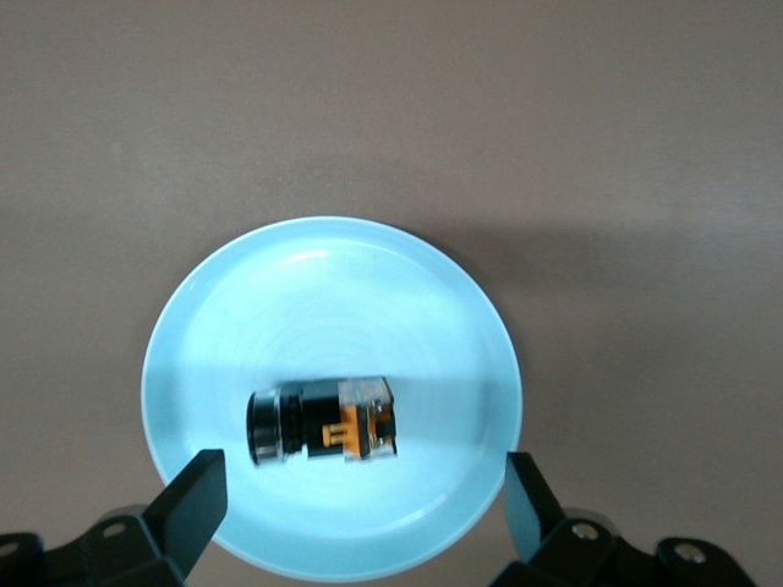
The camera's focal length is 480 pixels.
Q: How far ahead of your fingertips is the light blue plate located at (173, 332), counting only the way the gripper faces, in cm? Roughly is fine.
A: 7 cm
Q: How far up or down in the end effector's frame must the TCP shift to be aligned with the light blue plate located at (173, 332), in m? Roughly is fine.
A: 0.04 m up
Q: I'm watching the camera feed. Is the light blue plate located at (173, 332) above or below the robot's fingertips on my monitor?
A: Above
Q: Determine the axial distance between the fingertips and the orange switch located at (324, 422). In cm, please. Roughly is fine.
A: 5 cm
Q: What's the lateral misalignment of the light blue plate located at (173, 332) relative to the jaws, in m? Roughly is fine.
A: 0.10 m left
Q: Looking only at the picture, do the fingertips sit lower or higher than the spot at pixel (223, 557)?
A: Higher
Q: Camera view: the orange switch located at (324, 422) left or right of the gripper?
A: Left
